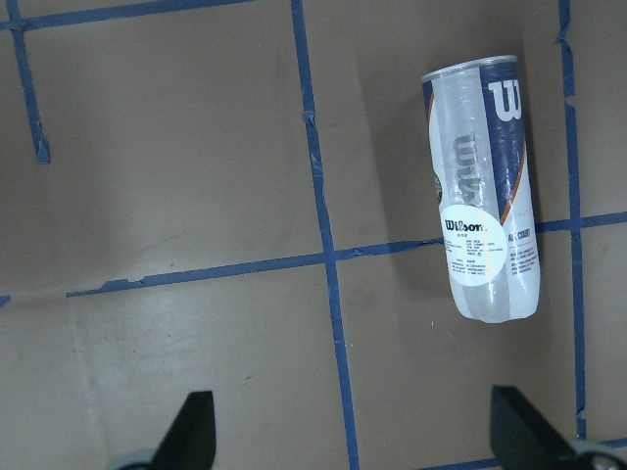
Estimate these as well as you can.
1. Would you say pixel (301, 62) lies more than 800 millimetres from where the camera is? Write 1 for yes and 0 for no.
0
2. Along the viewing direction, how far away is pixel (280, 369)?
I'd estimate 442 millimetres.
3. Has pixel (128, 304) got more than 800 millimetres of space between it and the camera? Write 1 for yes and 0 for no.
0
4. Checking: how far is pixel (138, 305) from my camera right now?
Roughly 427 millimetres from the viewpoint.
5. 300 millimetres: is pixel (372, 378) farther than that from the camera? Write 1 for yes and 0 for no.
1
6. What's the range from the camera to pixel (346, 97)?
Roughly 405 millimetres.
